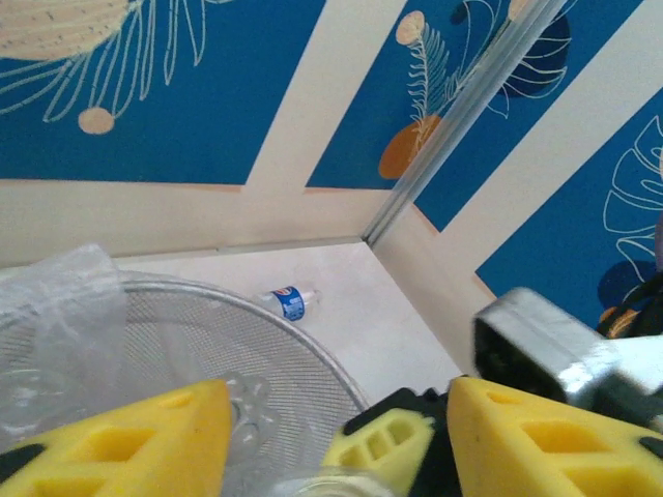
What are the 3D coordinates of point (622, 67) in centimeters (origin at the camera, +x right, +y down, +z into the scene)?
(44.8, -27.8, 62.3)

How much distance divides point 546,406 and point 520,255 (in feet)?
2.47

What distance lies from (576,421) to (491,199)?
2.564 ft

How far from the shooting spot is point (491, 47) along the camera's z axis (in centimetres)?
72.1

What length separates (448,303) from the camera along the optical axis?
876 mm

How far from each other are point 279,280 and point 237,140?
0.862 ft

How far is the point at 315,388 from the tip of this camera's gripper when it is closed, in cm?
21.6

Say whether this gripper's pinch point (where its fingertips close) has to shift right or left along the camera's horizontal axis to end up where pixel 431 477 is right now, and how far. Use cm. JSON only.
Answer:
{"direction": "right", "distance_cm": 3.8}

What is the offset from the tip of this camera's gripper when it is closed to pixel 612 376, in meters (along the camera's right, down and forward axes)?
(0.082, 0.003, 0.026)

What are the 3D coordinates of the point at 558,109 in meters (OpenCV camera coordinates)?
(0.389, -0.238, 0.692)

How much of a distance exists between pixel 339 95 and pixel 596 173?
0.44m

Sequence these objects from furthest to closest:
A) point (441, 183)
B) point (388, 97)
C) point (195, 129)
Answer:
point (441, 183) → point (388, 97) → point (195, 129)

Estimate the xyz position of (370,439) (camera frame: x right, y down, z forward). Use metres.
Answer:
(0.016, 0.082, 0.172)

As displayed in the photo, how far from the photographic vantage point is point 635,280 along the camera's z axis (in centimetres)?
63.3

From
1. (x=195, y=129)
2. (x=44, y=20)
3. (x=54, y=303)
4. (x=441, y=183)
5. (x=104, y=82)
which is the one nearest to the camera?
(x=54, y=303)

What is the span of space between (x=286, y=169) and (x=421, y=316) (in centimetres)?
46.8

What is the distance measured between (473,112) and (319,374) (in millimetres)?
676

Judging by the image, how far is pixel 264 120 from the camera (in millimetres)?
584

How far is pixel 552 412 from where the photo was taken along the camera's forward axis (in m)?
0.07

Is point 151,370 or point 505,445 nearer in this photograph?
point 505,445

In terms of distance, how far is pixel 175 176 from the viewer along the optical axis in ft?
1.89

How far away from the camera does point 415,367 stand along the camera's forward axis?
0.74 metres

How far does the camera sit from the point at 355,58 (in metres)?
0.58

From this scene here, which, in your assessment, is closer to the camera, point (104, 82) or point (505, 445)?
point (505, 445)

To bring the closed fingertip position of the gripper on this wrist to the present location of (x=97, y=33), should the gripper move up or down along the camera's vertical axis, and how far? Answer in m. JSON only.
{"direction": "up", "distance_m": 0.245}

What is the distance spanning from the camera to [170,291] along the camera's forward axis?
27.3 centimetres

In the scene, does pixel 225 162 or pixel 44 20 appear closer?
pixel 44 20
